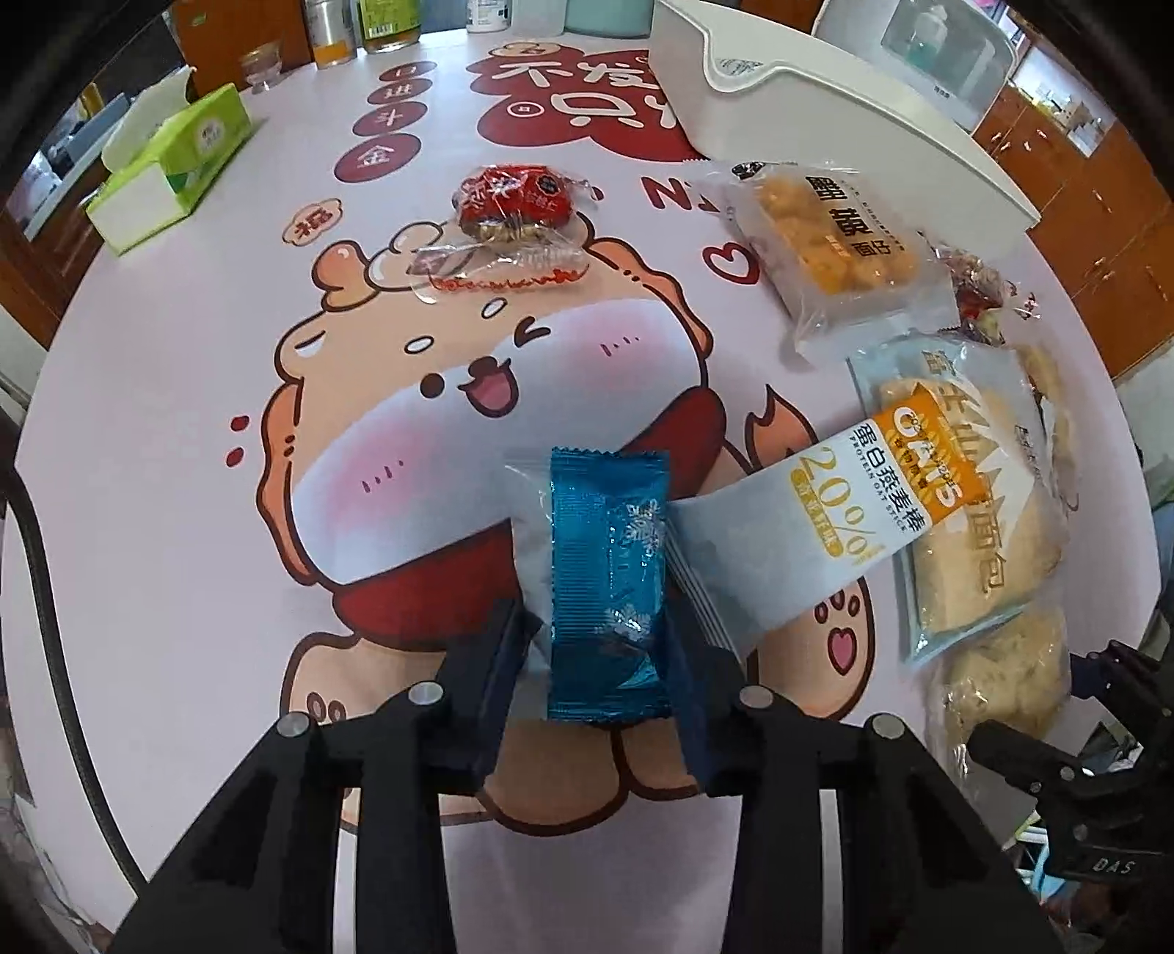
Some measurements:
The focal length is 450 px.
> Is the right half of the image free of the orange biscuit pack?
no
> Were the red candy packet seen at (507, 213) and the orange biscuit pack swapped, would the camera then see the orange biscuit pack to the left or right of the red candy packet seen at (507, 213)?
left
